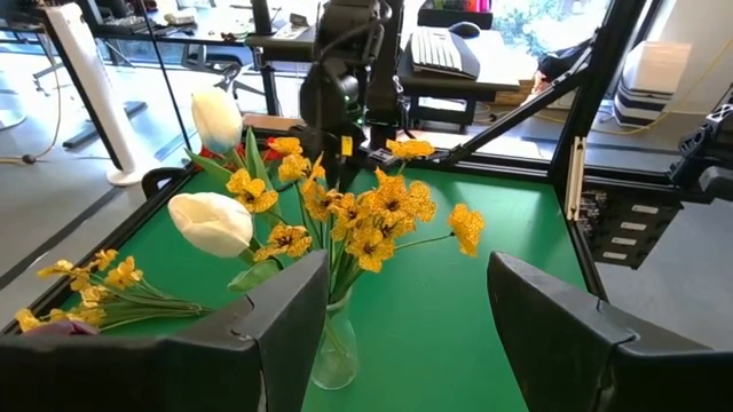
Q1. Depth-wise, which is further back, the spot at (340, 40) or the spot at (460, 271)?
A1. the spot at (460, 271)

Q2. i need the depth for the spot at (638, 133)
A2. 285.0 cm

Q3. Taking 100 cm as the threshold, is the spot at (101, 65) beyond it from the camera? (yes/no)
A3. yes

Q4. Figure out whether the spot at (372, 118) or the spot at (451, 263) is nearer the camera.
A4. the spot at (451, 263)

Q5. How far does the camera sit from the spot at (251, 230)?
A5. 20.2 cm

